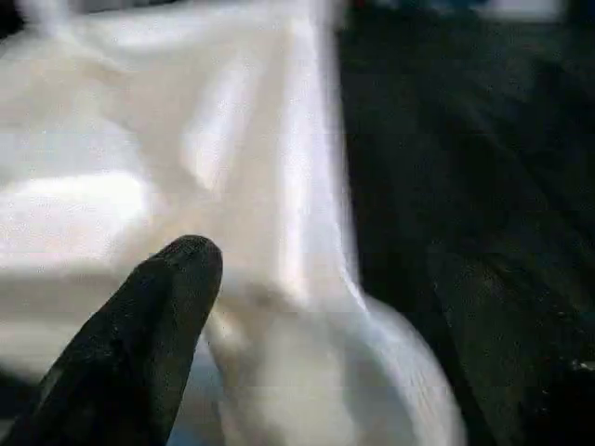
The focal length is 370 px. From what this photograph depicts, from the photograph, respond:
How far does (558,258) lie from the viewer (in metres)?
0.19

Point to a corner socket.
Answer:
(353, 390)
